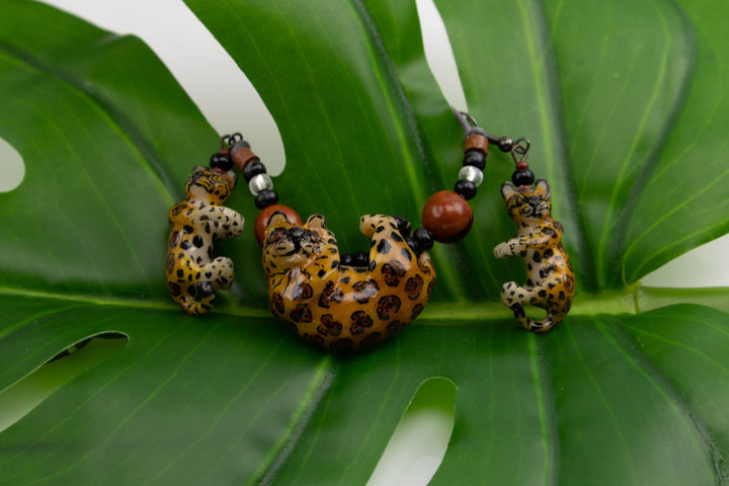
Input: How far is it from the spotted jaguar pendant at (537,256) over to the brown wooden bead at (448,217) in m? Roughly is fine.
Output: 0.02 meters
Input: The brown wooden bead at (448,217) is how far from the camera in m? Roughly is fine.
Output: 0.16 meters
Input: Give the depth of the point at (719,130) relative to the camera. Report lengths in m. Roughly is fine.
Output: 0.17 meters
